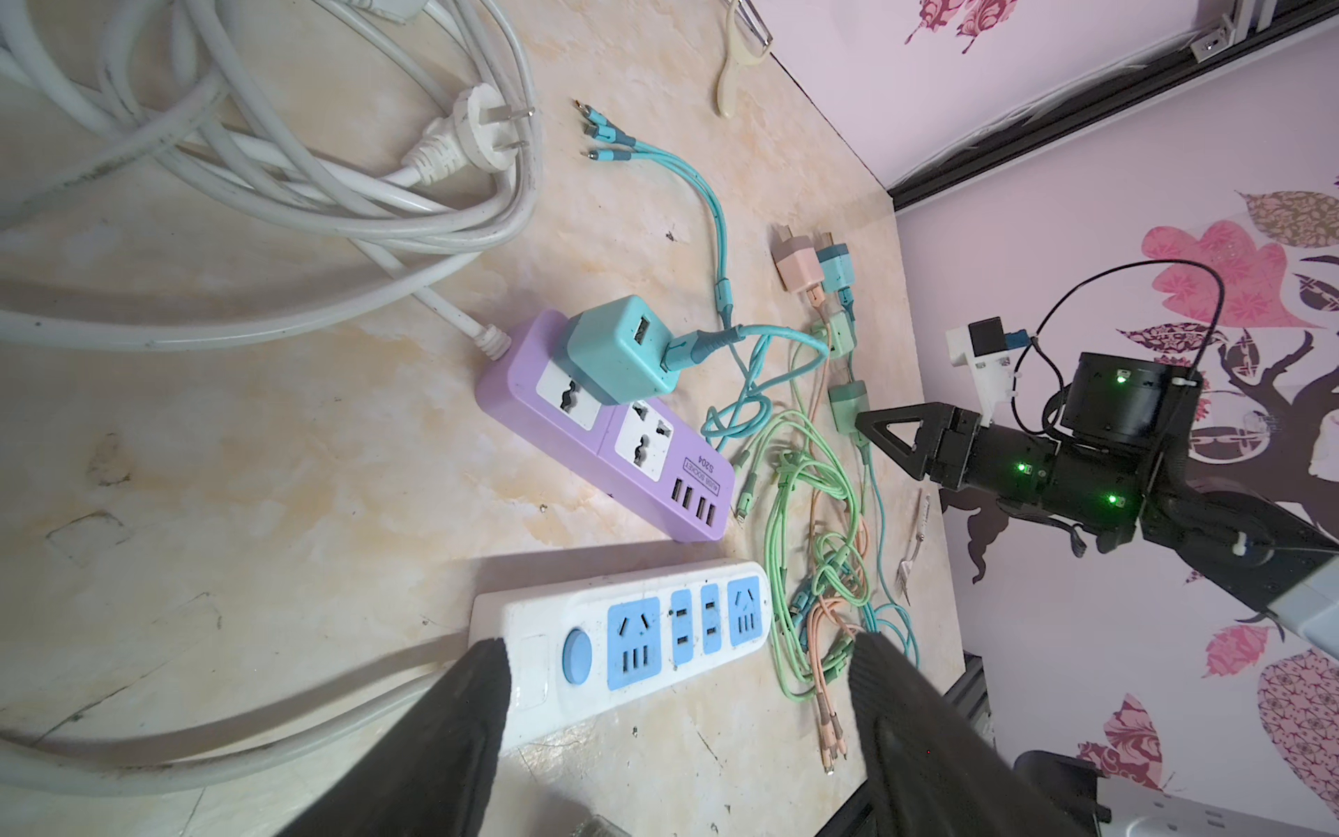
If the photo were cut vertically halfway between the plug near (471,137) and the purple power strip, would the purple power strip be on the left or right piece?
a) right
b) left
a
Seen by the camera, which item is not farther left, the purple power strip or the plug?
a) the plug
b) the purple power strip
b
